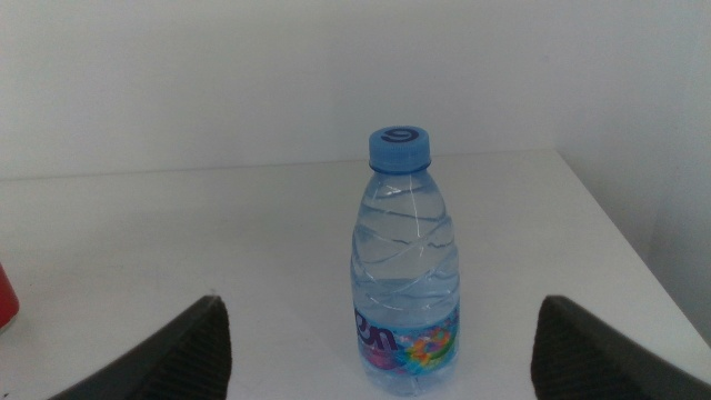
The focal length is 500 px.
**From the tips of the fingers, how far is it to the blue cap? Reply in plain English.**
The gap is 0.143 m.

**What's the sideways correction so the jaws line up with the red can? Reply in plain English.**
Estimate: 0.286 m left.

**What's the approach distance from the fingertips to the red can? Reply in plain English.**
About 0.249 m, forward only.

**How far does the hand need to go straight ahead to be even with the bottle seen at (406, 256)? Reply in plain English.**
Approximately 0.139 m.

